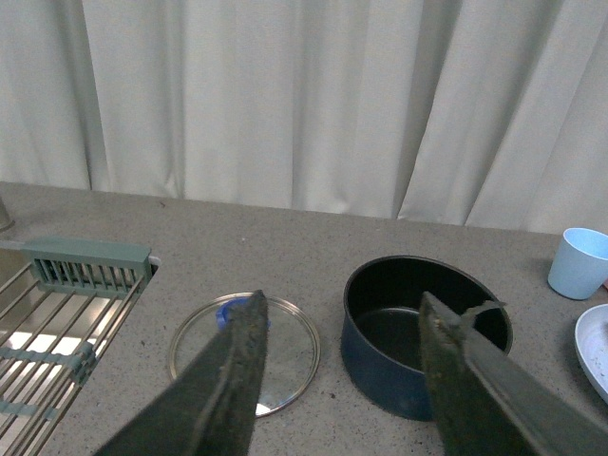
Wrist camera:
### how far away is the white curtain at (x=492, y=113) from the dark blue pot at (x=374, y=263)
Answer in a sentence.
That's roughly 35.1 centimeters.

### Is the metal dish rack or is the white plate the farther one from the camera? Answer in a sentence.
The metal dish rack is further.

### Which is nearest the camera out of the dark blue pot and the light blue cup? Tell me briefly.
The dark blue pot, it seems.

